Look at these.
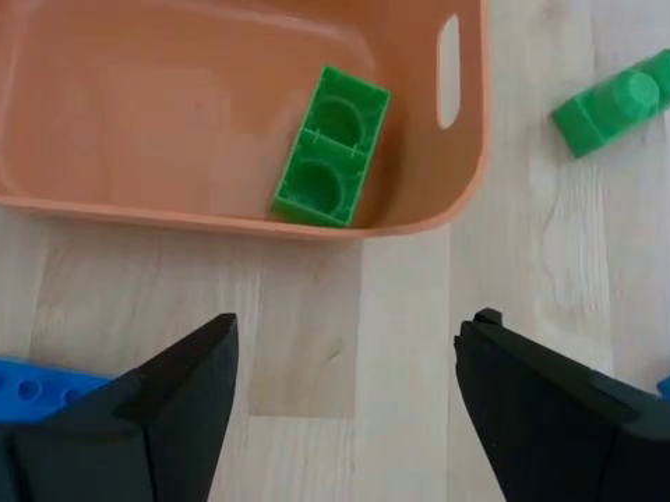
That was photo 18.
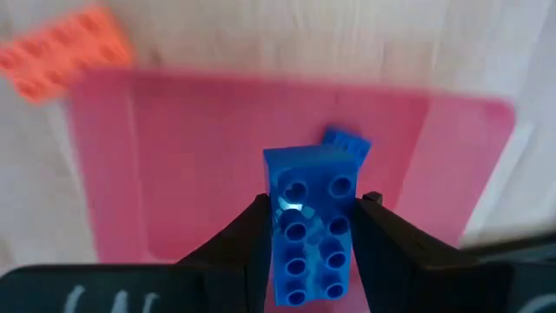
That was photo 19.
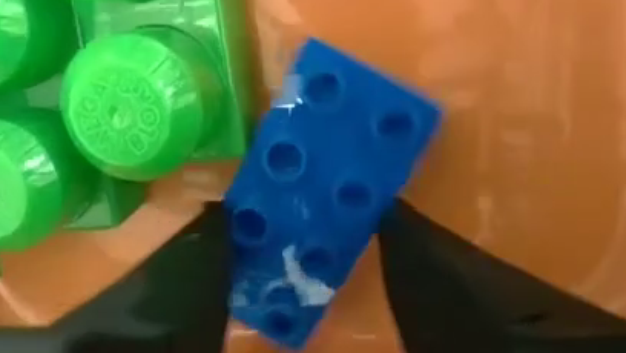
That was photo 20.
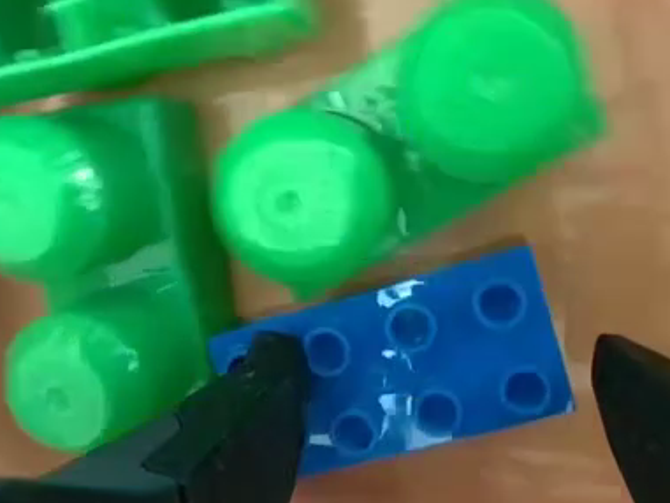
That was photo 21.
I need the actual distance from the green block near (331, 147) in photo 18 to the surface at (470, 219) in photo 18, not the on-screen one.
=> Estimated: 9.5 cm.
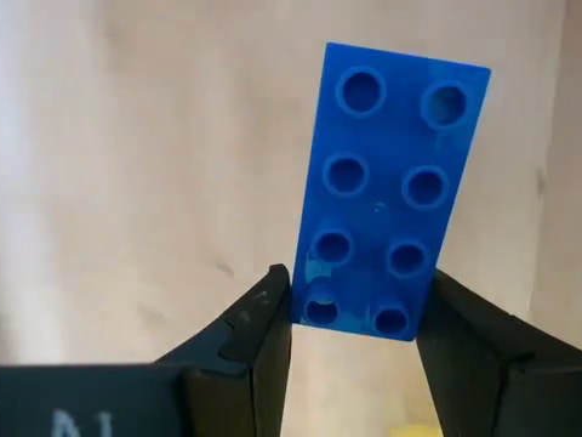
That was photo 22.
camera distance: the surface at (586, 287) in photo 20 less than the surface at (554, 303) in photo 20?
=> no
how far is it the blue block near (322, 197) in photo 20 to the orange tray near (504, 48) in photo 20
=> About 4.7 cm, straight-line.
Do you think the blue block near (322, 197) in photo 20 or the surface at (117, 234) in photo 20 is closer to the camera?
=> The closer one is the blue block near (322, 197) in photo 20.
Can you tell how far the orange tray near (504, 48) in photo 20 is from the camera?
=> 10.1 cm.
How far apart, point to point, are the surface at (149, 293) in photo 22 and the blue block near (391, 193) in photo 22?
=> Just about 15.5 cm.
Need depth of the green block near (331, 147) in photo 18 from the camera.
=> Roughly 18.3 cm from the viewpoint.
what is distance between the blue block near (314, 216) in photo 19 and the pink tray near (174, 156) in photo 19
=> Close to 14.5 cm.
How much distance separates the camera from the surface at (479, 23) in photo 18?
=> About 16.8 cm from the camera.
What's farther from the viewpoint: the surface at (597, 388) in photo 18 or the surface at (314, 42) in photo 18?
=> The more distant is the surface at (314, 42) in photo 18.
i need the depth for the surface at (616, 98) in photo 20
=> Approximately 10.3 cm.
